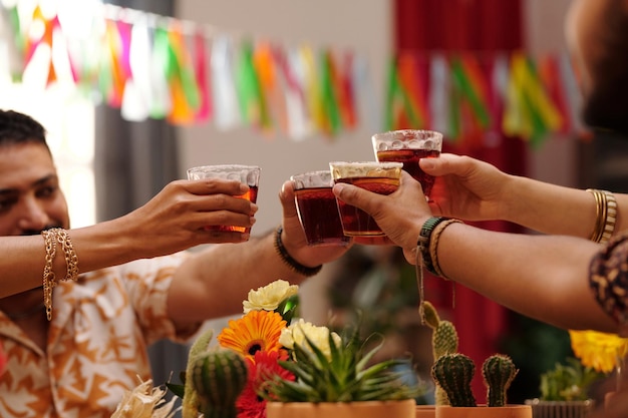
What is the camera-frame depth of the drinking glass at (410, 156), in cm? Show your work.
Edges: (372, 142), (442, 142)
Real span parallel to the image plane ≈ 7.8 cm
Span in pixels = 442 - 372 = 70 px
Focal length ≈ 1460 px
Distance = focal length · real span / span in pixels = 1460 · 7.8 / 70 = 162.7 cm
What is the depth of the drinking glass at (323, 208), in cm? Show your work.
Edges: (307, 172), (329, 244)
Real span parallel to the image plane ≈ 8.5 cm
Span in pixels = √((329 - 307)² + (244 - 172)²) = 75 px
Distance = focal length · real span / span in pixels = 1460 · 8.5 / 75 = 165.5 cm
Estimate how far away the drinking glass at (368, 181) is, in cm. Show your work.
Edges: (365, 162), (365, 236)
Real span parallel to the image plane ≈ 7.9 cm
Span in pixels = 236 - 162 = 74 px
Distance = focal length · real span / span in pixels = 1460 · 7.9 / 74 = 155.9 cm
